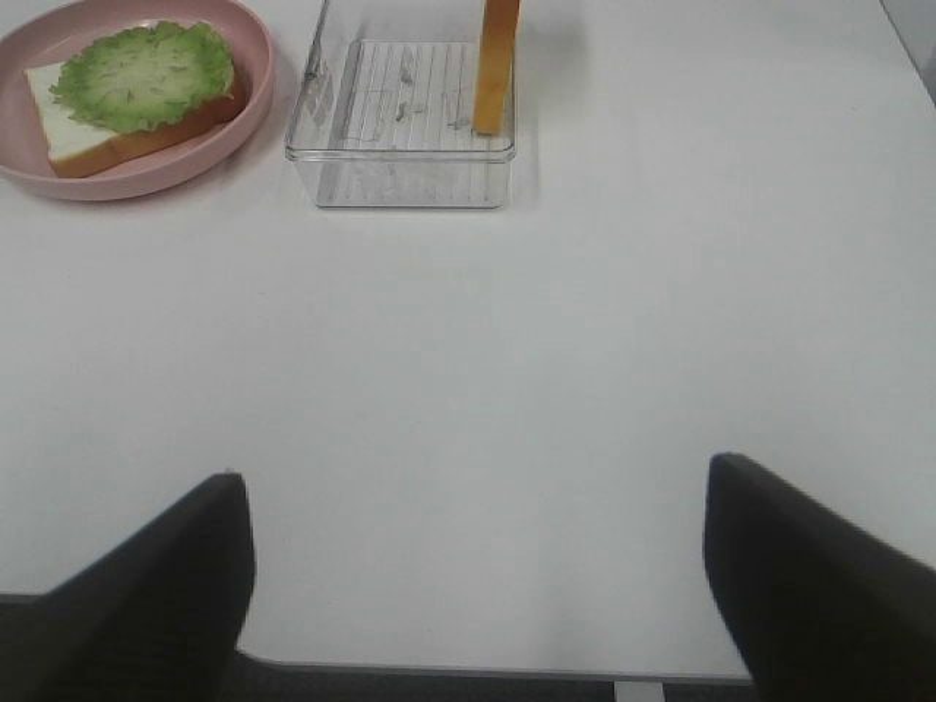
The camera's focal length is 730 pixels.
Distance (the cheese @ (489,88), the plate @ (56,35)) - 327 mm
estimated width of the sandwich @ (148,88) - 125 mm
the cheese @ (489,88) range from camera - 450 mm
